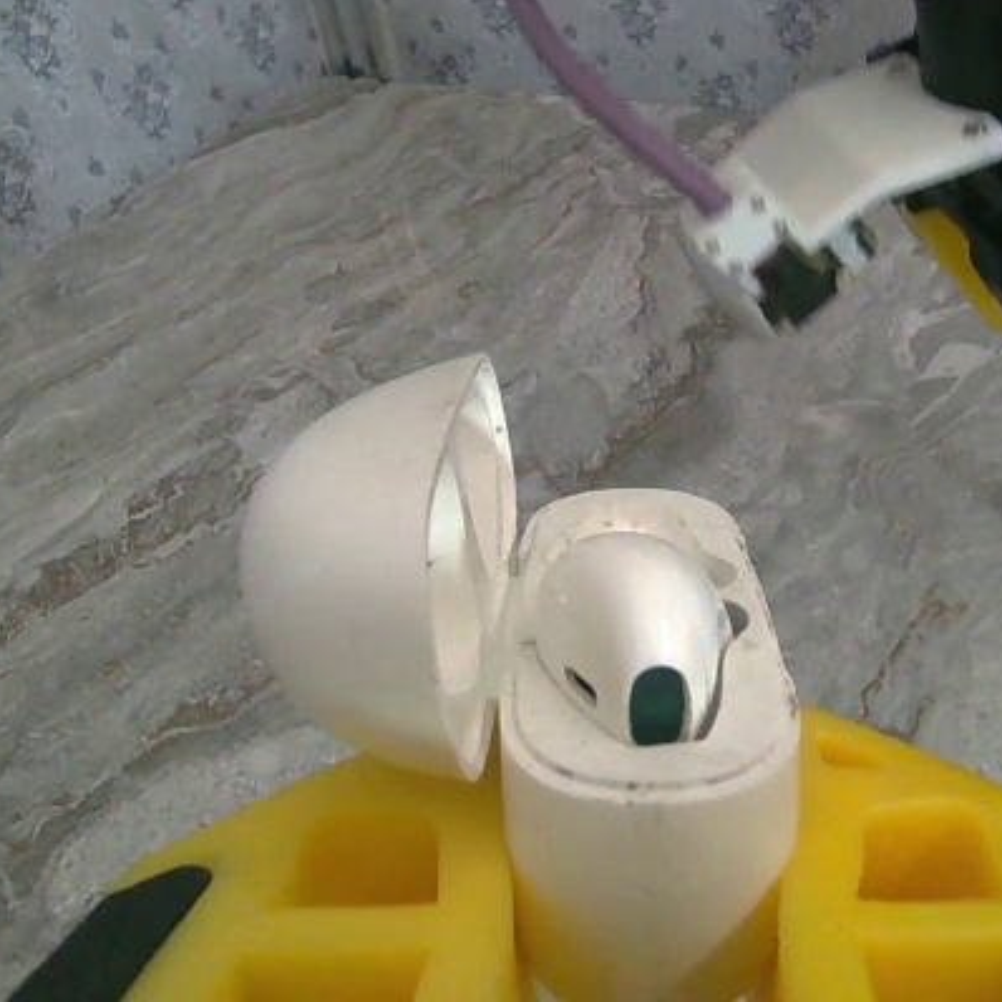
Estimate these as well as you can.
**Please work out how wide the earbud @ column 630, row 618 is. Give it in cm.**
1.3 cm.

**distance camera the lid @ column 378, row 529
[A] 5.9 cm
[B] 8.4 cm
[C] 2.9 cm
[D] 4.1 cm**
A

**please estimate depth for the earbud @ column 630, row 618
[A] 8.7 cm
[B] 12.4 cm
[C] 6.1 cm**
C

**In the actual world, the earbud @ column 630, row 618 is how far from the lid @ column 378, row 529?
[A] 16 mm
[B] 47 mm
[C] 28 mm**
A

